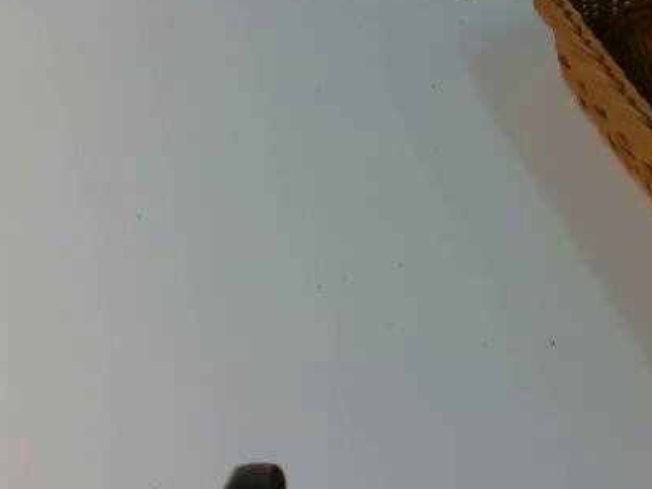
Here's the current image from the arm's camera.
(1) What is the distance between pixel 235,226 and pixel 609,115, measured point to point (m)? Digits only.
Solution: 0.211
(2) i need the depth for pixel 195,254
I need it in m. Digits only.
Solution: 0.518
(3) Give the depth of pixel 609,115 relative to the camera. I need it in m. Digits only.
Solution: 0.532
(4) In the actual world, pixel 510,398 is how far from pixel 437,477 (m)? Digits only.
Solution: 0.054
(5) Between pixel 510,398 and pixel 536,141, which is further from where the shot was taken?
Solution: pixel 536,141
(6) Is the distance from the camera to pixel 329,144 greater than the distance to pixel 437,477? (Y/N)
Solution: Y
(7) Please determine how far apart pixel 536,141 and pixel 329,144 are. I need it in m. Digits only.
Solution: 0.119
